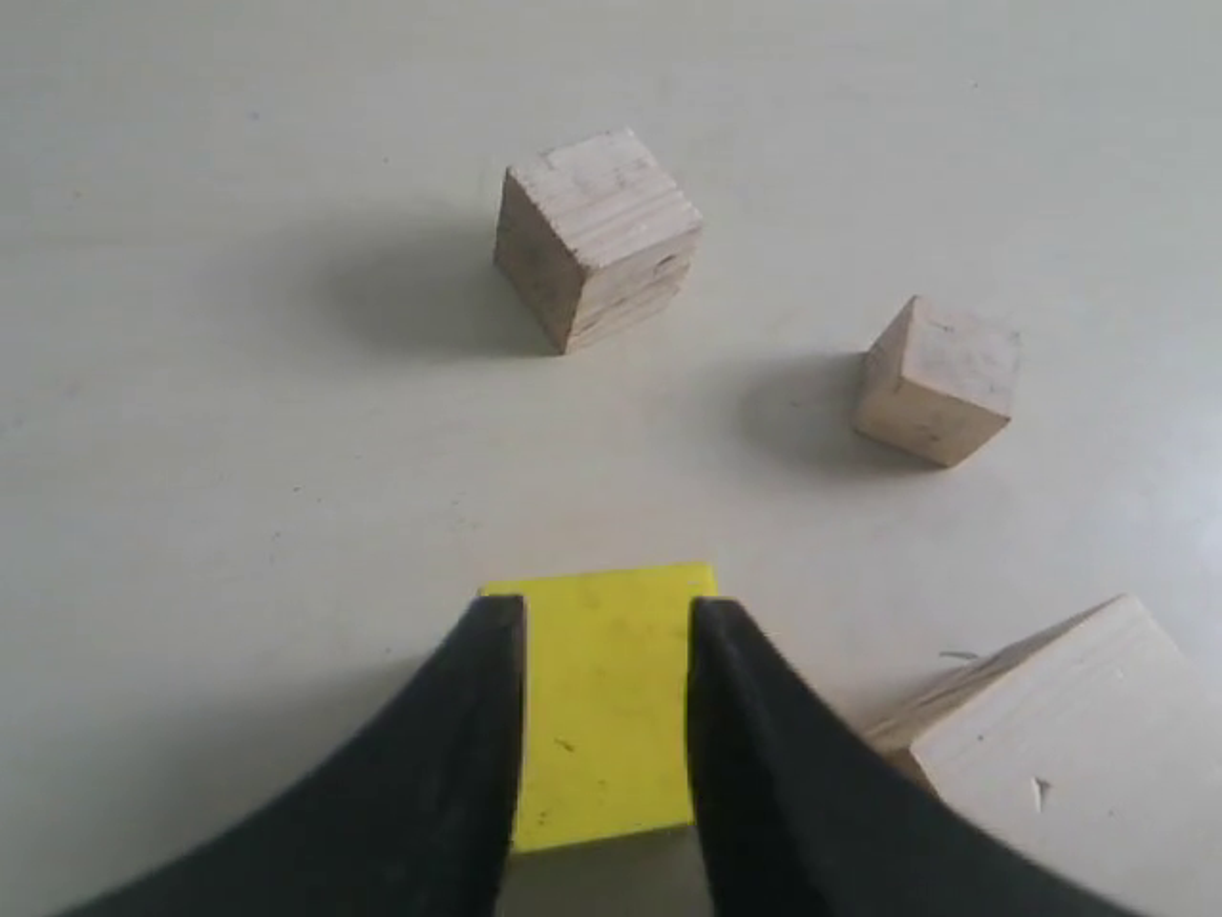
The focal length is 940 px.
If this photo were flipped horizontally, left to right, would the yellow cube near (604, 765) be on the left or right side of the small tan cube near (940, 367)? Right
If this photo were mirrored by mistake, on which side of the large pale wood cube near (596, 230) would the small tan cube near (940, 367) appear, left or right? Left
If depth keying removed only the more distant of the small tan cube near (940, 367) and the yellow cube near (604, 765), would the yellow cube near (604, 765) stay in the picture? Yes
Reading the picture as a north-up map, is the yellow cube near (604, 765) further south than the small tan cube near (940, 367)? Yes
